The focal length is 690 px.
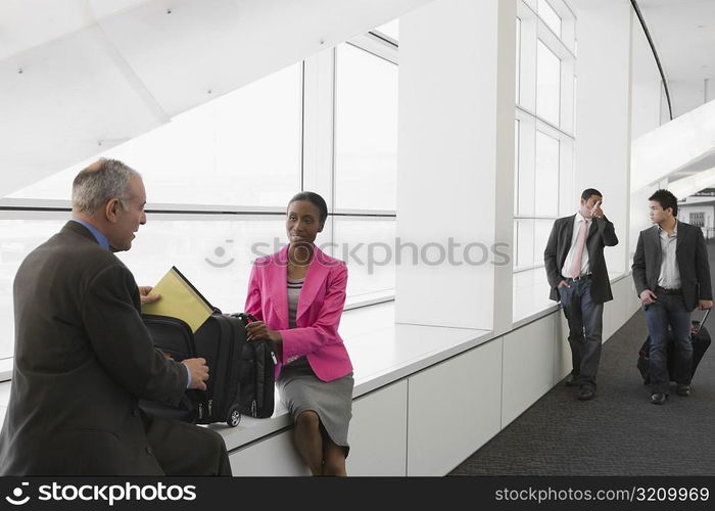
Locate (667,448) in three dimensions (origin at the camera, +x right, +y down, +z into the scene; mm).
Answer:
(2079, 1291, 4613)

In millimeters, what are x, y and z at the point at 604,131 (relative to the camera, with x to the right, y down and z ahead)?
(3690, -1856, 10289)

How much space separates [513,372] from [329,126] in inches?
101

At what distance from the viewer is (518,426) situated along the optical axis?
206 inches

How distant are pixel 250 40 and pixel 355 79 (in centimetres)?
334

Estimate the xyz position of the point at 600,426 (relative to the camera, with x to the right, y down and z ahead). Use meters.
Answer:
(1.82, 1.28, 5.16)

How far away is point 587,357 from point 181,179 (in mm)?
3934

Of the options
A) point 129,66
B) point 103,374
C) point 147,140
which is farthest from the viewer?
point 147,140

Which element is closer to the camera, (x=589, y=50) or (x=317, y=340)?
(x=317, y=340)

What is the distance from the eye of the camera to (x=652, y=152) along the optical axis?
13.2m

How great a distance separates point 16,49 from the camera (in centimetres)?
230

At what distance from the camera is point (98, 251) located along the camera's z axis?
5.80 feet

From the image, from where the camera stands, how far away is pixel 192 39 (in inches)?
111

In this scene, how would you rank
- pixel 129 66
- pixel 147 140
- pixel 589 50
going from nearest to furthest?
pixel 129 66 → pixel 147 140 → pixel 589 50

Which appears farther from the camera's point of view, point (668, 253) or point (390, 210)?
point (390, 210)

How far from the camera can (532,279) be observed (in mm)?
10047

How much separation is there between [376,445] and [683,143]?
39.3 feet

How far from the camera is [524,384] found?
564cm

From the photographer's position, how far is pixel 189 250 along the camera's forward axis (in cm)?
458

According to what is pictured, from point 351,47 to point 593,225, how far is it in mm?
2699

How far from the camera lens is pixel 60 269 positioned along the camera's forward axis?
1.74m

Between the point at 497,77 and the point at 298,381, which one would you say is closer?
the point at 298,381

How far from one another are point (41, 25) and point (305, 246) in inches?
53.8
